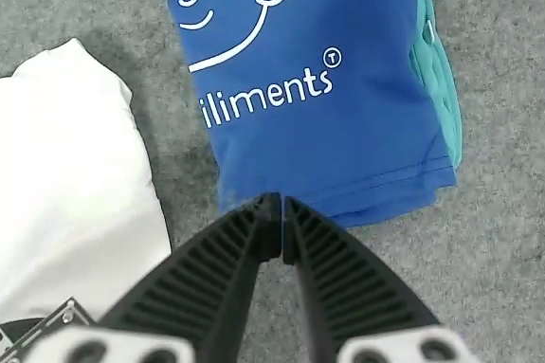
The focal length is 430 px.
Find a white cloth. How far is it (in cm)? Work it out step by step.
Position in the image: (83, 229)
Edge pixels: (84, 49), (84, 306)
Span in pixels = 306 - 49 = 257 px
Actual span ~ 16.8 cm
Distance = focal length * actual span / span in pixels = 430 * 16.8 / 257 = 28.1 cm
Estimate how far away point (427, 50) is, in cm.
27.3
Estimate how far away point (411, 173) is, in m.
0.262
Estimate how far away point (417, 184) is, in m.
0.262
